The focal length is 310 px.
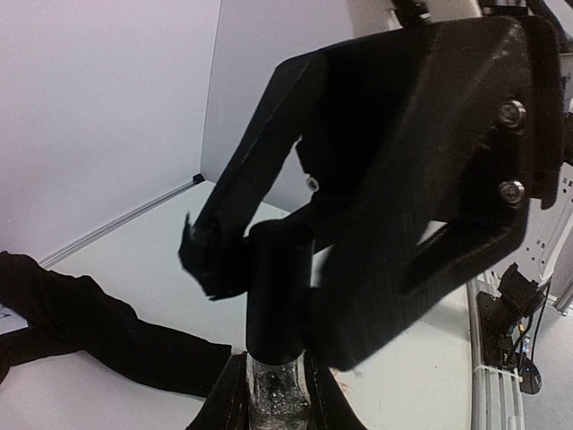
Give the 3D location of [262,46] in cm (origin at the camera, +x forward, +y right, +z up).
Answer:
(64.7, -3.8, 38.3)

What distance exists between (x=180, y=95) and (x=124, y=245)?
1.222 ft

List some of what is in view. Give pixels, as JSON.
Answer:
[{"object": "clear bottle", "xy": [277, 399]}]

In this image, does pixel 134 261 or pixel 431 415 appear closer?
pixel 431 415

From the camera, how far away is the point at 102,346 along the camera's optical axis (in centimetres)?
29.2

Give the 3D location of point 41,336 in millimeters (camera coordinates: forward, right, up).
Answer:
(288, -307, -165)

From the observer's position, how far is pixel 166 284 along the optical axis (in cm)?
46.2

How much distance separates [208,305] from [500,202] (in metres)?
0.438

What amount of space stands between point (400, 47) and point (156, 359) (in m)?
0.357

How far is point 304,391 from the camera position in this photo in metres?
0.069

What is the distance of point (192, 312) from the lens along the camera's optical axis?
0.425 m

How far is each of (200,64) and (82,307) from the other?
607 mm

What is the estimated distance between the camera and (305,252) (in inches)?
2.55

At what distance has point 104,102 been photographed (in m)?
0.481

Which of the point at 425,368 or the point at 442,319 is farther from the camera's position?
the point at 442,319

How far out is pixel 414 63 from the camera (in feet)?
0.255

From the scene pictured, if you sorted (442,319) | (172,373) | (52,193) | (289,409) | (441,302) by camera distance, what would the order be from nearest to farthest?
(289,409)
(172,373)
(52,193)
(442,319)
(441,302)

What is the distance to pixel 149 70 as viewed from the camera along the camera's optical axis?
0.545m
